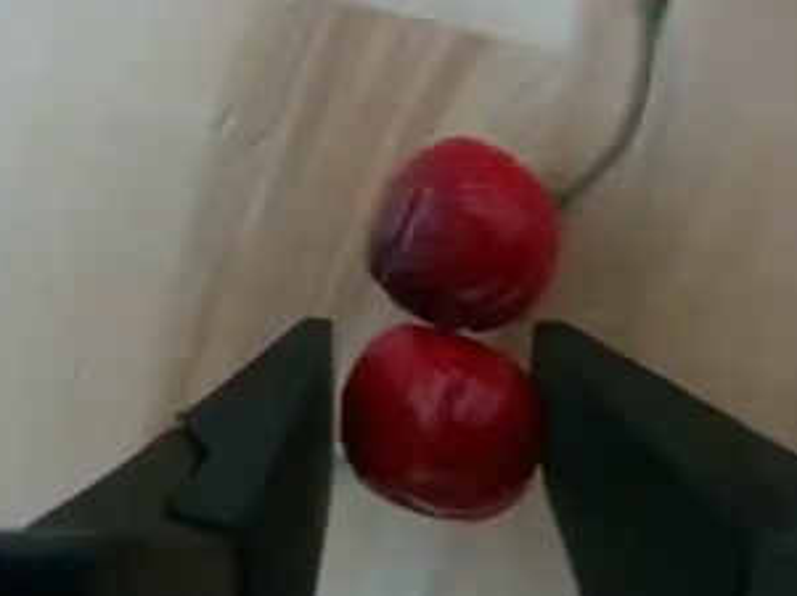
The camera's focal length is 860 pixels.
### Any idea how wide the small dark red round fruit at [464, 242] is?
2.1 cm

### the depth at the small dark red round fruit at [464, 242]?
9.6 cm

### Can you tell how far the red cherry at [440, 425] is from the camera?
9.4 cm

